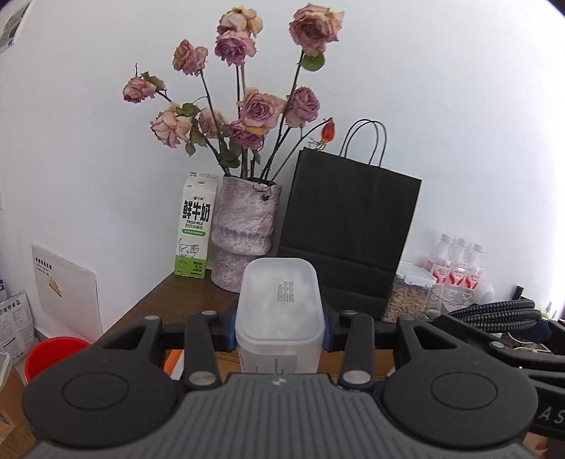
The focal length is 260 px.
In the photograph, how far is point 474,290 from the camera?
0.586m

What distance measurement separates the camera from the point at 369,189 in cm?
50.2

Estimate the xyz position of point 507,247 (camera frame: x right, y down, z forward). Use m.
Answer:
(0.706, 0.036, 0.593)

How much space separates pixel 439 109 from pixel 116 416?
0.756 metres

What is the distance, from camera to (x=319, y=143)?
0.381 metres

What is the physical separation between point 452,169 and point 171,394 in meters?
0.728

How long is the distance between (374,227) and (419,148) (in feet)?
0.845

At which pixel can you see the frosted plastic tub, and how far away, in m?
[278,311], 0.118 m

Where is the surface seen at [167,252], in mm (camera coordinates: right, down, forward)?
(-311, 44, 680)

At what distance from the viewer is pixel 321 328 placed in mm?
110

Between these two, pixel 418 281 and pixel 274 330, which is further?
pixel 418 281

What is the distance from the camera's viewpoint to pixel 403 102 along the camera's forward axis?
0.538 metres

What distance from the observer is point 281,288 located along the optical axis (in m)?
0.130

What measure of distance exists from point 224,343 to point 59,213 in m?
0.969

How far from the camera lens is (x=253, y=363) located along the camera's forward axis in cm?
10.8

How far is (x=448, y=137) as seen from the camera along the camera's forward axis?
0.546m

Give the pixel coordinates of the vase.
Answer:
(245, 219)

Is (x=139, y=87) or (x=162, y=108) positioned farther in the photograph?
(x=162, y=108)
